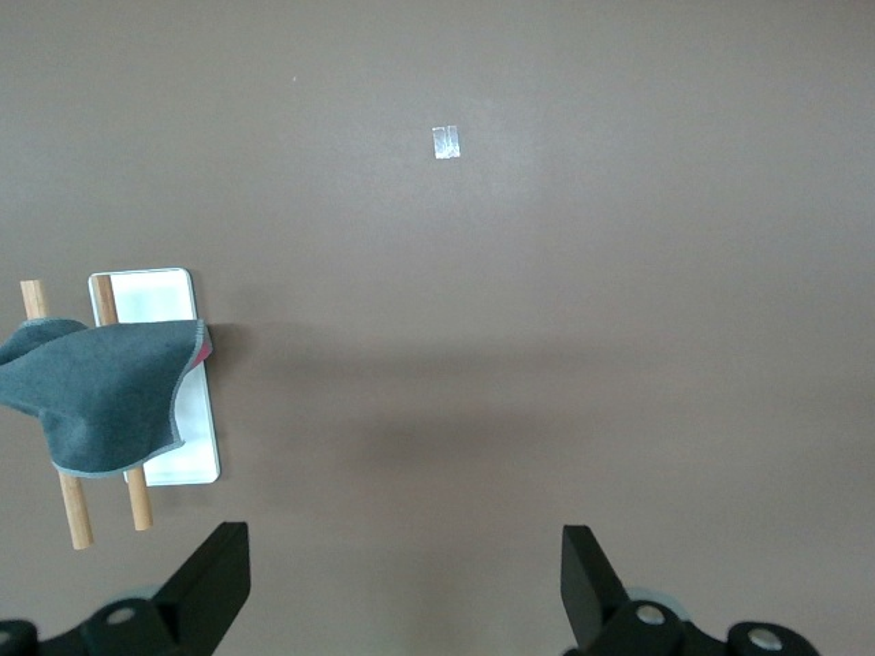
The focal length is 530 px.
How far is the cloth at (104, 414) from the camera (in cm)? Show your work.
Real size ≈ 13.0 cm
Opposite edges: (103, 476), (106, 327)
Apparent size = √((106 − 103)² + (476 − 327)²) = 149 px
Distance = focal length × real size ÷ apparent size = 530 × 13.0 ÷ 149 = 46.2 cm
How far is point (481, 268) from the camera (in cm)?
55.0
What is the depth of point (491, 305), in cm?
55.7
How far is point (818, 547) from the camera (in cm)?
60.0
